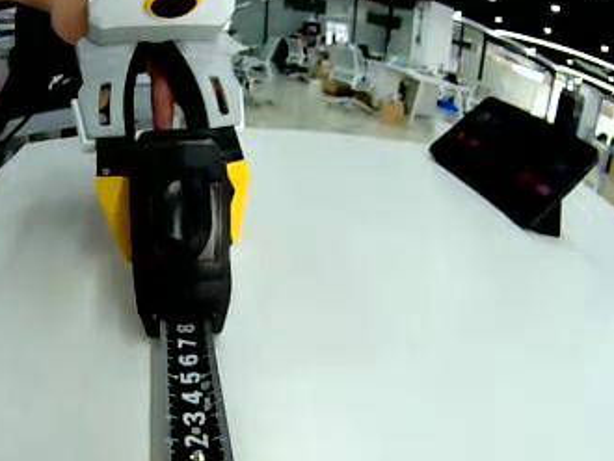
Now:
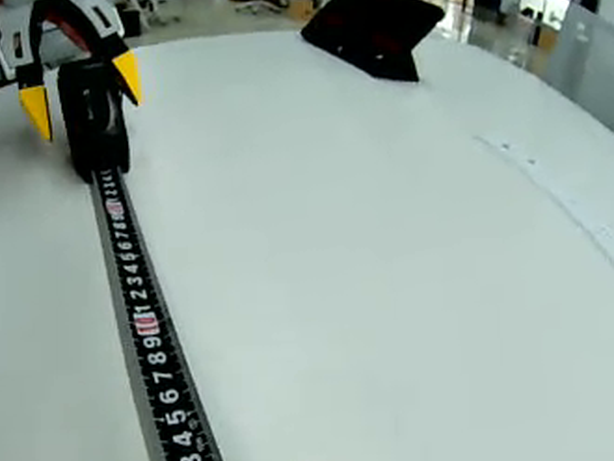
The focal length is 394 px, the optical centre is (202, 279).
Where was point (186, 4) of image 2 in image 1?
[281, 89]
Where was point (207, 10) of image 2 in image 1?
[300, 99]
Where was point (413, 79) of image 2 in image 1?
[555, 231]
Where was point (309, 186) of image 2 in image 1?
[475, 413]
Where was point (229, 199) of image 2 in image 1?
[371, 427]
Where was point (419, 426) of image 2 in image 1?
out of view
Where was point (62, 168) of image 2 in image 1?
[118, 289]
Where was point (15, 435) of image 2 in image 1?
out of view
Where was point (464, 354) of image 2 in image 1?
out of view
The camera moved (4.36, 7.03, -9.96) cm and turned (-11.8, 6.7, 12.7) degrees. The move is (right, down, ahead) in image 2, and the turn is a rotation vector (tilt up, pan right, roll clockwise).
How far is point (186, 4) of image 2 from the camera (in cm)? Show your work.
In image 1: (281, 89)
Lens distortion: too large to triangulate
Depth ≈ 401.1 cm
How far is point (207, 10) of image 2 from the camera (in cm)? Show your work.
In image 1: (300, 99)
Lens distortion: too large to triangulate
Depth ≈ 377.5 cm
